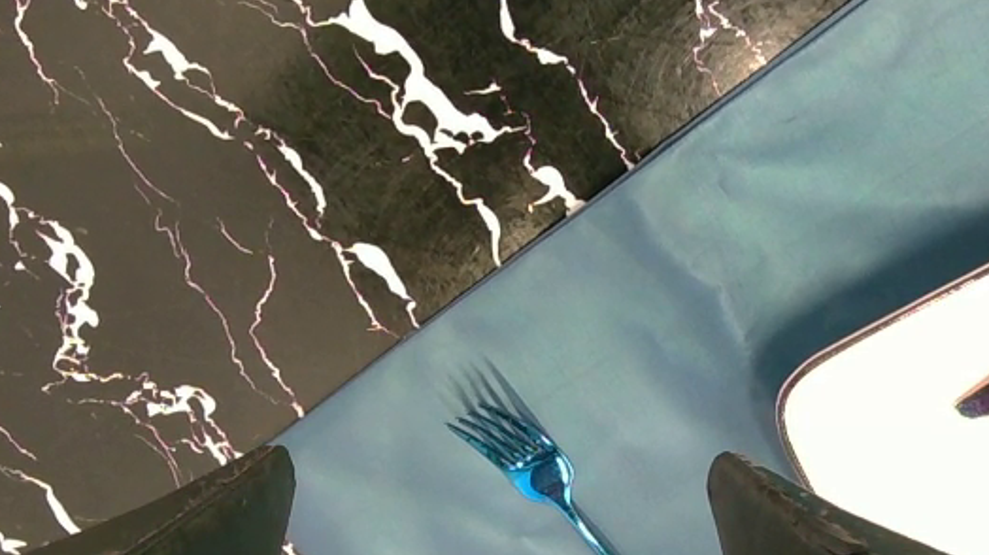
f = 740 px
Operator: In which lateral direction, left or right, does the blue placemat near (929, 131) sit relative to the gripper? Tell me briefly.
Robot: From what I can see, right.
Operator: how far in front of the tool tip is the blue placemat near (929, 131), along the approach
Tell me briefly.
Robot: 12 centimetres or so.
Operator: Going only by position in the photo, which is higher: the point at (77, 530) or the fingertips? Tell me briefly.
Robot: In the photo, the fingertips appear higher than the point at (77, 530).
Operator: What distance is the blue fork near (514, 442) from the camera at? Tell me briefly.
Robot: Roughly 29 centimetres.
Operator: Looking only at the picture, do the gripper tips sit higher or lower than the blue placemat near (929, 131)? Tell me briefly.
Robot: The gripper tips are lower in the picture.
